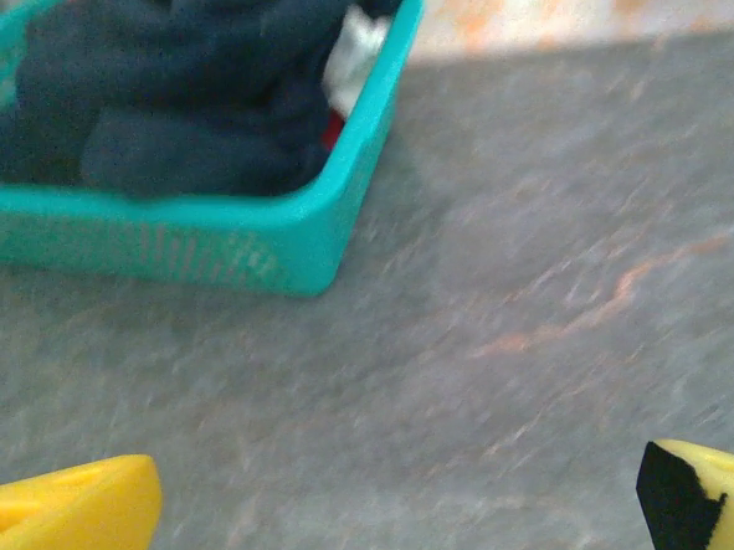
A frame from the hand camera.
Question: Say whether the arm needs to shift left or right to align with the teal basket located at (280,245).
Answer: left

Question: Check whether the end effector's approach axis comes within 5 cm of the black cloth located at (162,92). Reply YES or NO.
Answer: NO.

Question: Along the approach direction, how far is the teal basket located at (280,245) past the fingertips (centimetres)? Digits only.
Answer: 16

Question: After going 40 cm forward, am I still short of the black cloth located at (162,92)? Reply YES or NO.
Answer: NO.

